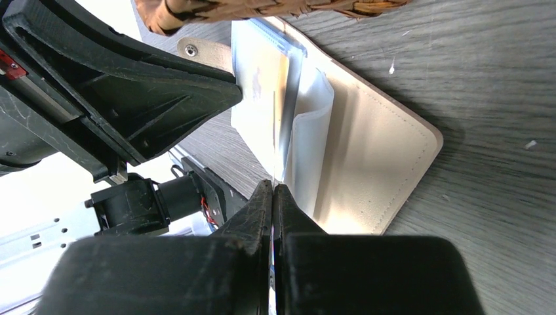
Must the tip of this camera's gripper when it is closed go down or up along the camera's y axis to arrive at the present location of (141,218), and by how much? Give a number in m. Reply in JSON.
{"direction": "down", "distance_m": 0.064}

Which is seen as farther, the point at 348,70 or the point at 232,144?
the point at 232,144

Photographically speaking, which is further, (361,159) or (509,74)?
(361,159)

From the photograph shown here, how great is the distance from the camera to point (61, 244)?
1.119 ft

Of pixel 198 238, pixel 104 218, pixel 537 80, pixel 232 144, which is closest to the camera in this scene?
pixel 198 238

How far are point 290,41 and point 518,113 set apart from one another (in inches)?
4.12

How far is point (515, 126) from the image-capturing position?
0.079 metres

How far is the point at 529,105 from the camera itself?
2.95 inches

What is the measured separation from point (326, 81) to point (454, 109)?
57mm

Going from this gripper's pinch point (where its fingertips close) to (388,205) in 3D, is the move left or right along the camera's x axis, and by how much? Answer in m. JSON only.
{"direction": "right", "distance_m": 0.053}

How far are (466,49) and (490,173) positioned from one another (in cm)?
3.9

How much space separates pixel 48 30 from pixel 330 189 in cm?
15.5

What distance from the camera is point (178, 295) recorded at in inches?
1.21

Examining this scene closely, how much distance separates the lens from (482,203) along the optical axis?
0.093 m

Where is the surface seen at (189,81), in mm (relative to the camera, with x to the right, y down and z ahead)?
(-55, -47, 173)

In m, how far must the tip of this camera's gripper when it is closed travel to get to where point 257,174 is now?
0.109

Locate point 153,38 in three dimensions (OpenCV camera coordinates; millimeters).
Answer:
(-200, -191, 448)

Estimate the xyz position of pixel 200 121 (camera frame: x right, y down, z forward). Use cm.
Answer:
(-5.5, -2.5, 19.6)

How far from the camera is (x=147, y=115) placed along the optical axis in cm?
17.6

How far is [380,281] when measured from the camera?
32 millimetres

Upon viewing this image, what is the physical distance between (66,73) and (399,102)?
0.153 metres

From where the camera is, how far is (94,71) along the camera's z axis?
0.476ft

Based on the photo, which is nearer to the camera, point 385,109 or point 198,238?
point 198,238

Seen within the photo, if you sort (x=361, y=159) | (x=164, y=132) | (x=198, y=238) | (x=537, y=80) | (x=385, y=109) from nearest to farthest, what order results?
(x=198, y=238) < (x=537, y=80) < (x=385, y=109) < (x=361, y=159) < (x=164, y=132)

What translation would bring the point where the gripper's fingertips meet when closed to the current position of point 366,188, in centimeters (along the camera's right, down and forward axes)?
(4.6, -0.2, -1.0)

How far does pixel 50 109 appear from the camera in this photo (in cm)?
13.9

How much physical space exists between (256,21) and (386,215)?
12.7cm
